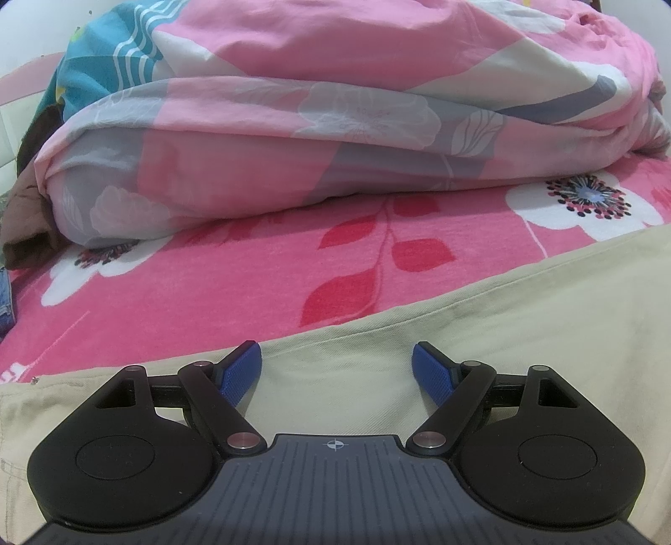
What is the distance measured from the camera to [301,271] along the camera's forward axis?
9.23 inches

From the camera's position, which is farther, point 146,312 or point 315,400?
point 146,312

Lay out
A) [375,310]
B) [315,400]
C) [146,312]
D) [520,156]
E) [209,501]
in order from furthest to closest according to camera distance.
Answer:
[520,156] → [146,312] → [375,310] → [315,400] → [209,501]

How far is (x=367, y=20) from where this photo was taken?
182 millimetres

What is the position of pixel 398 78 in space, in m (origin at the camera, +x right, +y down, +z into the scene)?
(0.049, -0.158, 0.214)

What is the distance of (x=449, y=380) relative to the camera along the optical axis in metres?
0.098

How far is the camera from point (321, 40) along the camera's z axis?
195 millimetres

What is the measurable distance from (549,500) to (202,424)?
3.22 inches

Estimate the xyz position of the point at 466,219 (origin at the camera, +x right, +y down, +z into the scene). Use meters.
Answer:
(0.118, -0.051, 0.269)

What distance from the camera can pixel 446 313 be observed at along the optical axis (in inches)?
5.93

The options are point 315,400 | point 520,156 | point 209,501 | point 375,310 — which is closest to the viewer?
point 209,501

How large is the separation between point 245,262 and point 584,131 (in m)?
0.406

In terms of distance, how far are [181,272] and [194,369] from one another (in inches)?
7.63

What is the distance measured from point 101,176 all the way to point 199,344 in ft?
0.746

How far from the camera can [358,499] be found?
46mm

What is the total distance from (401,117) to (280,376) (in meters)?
0.213

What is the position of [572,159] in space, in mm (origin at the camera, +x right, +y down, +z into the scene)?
(288, -142, 286)

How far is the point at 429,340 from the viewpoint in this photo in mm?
144

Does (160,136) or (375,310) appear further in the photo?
(160,136)

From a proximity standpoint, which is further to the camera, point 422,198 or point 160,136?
point 422,198

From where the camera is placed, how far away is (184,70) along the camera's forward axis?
0.221m

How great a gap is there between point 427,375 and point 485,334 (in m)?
0.048

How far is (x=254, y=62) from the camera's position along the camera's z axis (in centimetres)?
21.3
